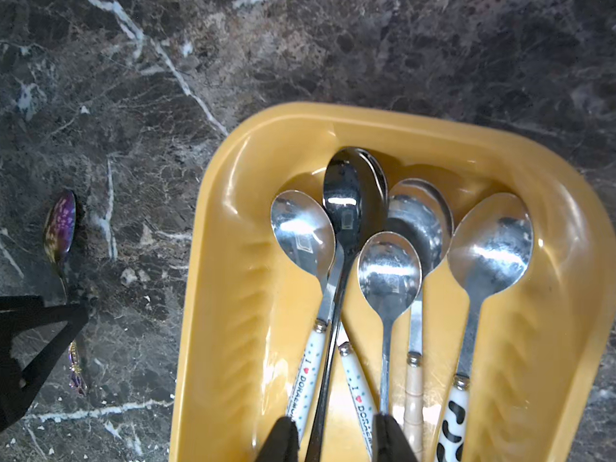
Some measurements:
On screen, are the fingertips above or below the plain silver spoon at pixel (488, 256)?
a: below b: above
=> a
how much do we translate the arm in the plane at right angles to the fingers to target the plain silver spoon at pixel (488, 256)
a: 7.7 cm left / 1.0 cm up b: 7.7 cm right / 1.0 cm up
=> b
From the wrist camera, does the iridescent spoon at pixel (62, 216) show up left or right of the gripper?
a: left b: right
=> a
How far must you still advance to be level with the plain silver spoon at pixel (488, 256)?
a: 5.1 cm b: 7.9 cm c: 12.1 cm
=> b
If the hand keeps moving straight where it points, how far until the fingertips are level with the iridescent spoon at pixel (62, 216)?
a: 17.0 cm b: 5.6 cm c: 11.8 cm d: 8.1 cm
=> a
